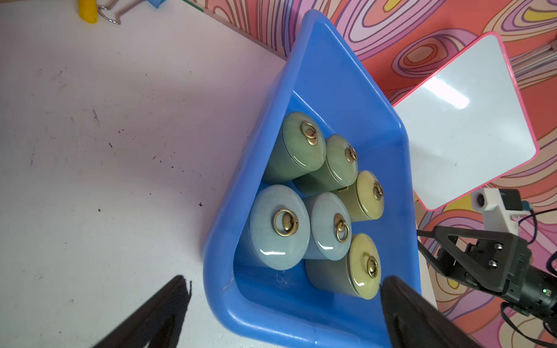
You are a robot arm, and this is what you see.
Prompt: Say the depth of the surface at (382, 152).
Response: ~40.5 cm

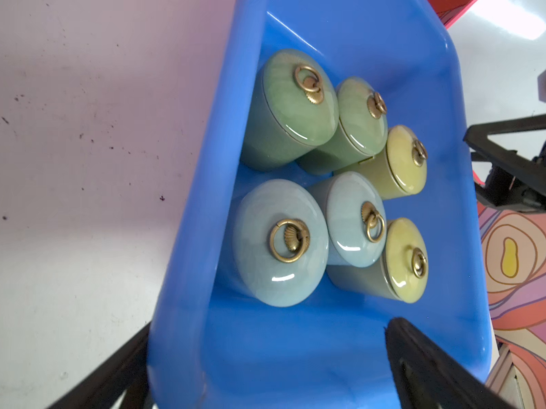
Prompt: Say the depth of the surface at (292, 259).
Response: ~13.2 cm

